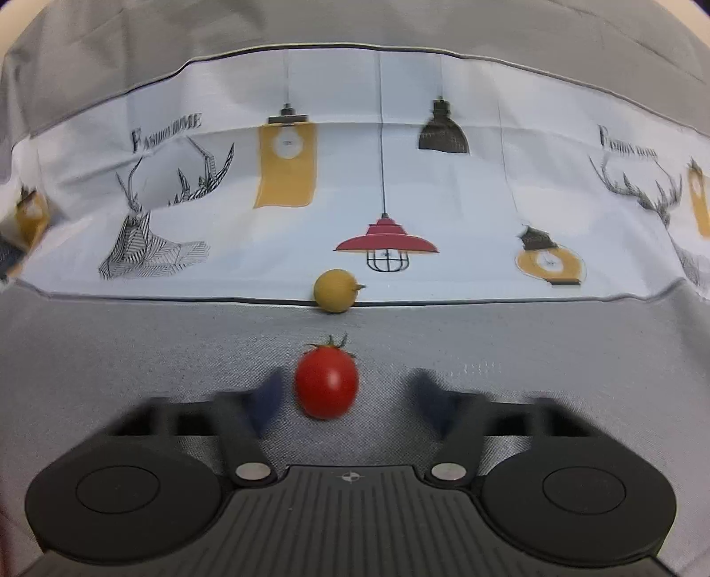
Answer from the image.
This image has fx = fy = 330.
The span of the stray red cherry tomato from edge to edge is 30 millimeters.
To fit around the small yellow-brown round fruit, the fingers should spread 29 millimeters.
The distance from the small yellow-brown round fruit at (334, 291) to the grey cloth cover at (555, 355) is 141 millimeters.
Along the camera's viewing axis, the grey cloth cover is 171 millimeters out.
